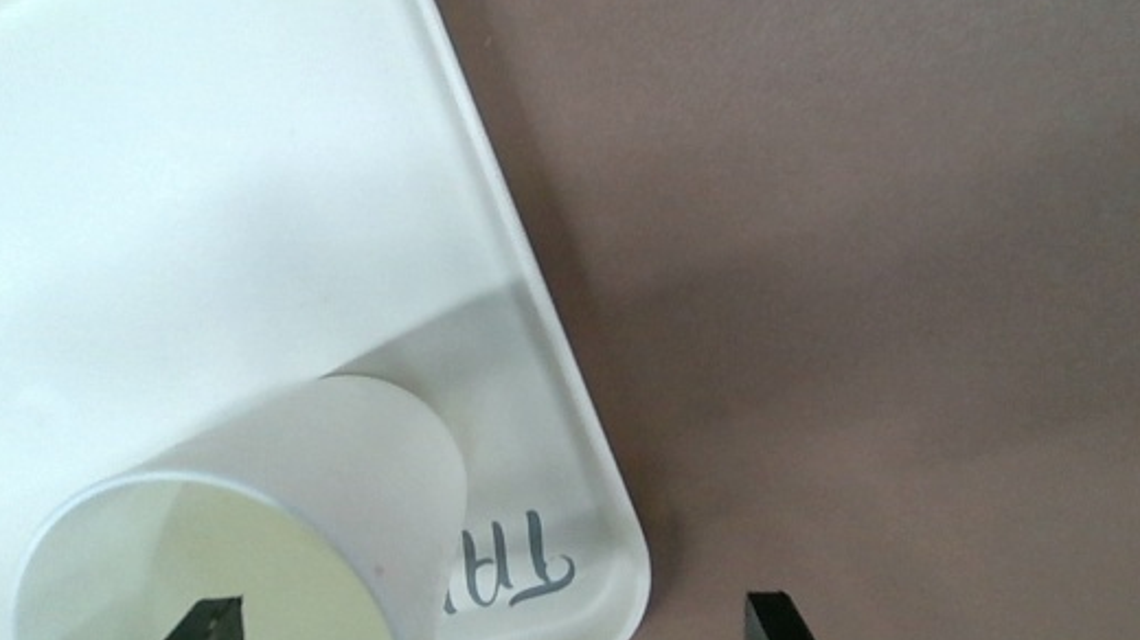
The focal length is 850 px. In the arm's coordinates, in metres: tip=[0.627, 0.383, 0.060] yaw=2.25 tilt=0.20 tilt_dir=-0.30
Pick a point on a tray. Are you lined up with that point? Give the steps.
Tray: at (176, 165)
Going straight down, the gripper lands at: (545, 477)
Gap right in the image ≈ -0.093 m
Gap up in the image ≈ 0.080 m
Image right, in the arm's axes = (cos(yaw), sin(yaw)) = (cos(2.25), sin(2.25)) = (-0.628, 0.778)
Image up, in the arm's axes = (-sin(yaw), cos(yaw)) = (-0.778, -0.628)
Move = gap right × image right + gap up × image up = -0.093 × (-0.628, 0.778) + 0.080 × (-0.778, -0.628) = (-0.004, -0.123) m
Target = tip + move = (0.627, 0.383) + (-0.004, -0.123) = (0.623, 0.260) m
Length of the move = √((-0.004)² + (-0.123)²) = 0.123 m
Lined up (within 0.02 m)? 0.123 ≥ 0.02, so no
